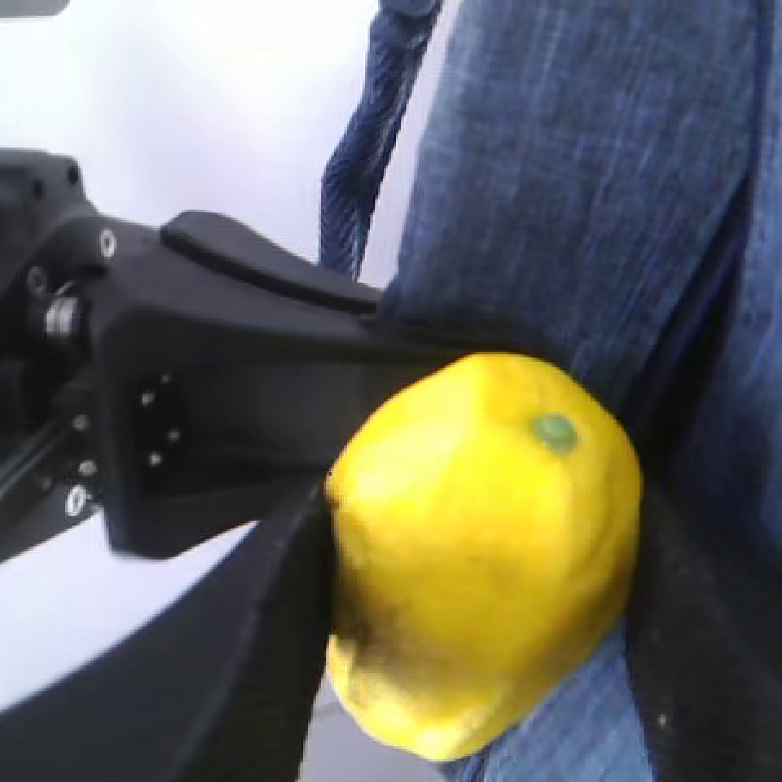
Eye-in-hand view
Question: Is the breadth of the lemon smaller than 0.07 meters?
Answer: yep

